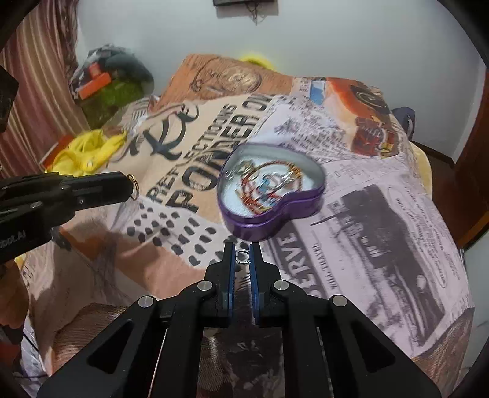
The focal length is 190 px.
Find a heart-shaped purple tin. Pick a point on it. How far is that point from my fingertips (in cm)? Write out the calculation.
Where the fingertips would meet: at (240, 254), depth ≈ 12.9 cm
Heart-shaped purple tin: at (247, 226), depth ≈ 14.6 cm
Ahead = object depth - fingertip depth = 14.6 - 12.9 = 1.7 cm
Right of the fingertips ≈ 0.6 cm
Down from the fingertips ≈ -1.8 cm
Total distance = sqrt(ahead^2 + right^2 + down^2) = sqrt(1.7^2 + 0.6^2 + (-1.8)^2) = 2.5 cm
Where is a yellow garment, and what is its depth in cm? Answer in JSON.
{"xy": [90, 149], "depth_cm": 47.0}
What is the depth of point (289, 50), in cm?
92.0
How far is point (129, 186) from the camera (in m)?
0.109
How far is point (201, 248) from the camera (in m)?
0.156
